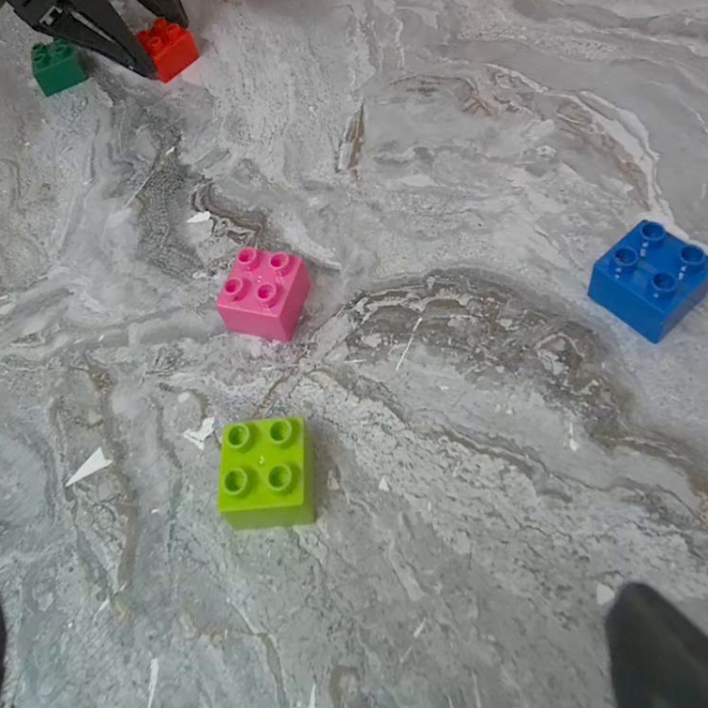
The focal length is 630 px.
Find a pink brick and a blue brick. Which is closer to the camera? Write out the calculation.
Pink brick: pixel (263, 299), depth ≈ 27.9 cm
Blue brick: pixel (650, 279), depth ≈ 24.1 cm
Depths: 24.1 < 27.9
Closer to the camera: blue brick
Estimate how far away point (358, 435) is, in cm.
25.4
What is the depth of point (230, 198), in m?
0.355
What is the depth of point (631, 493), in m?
0.219
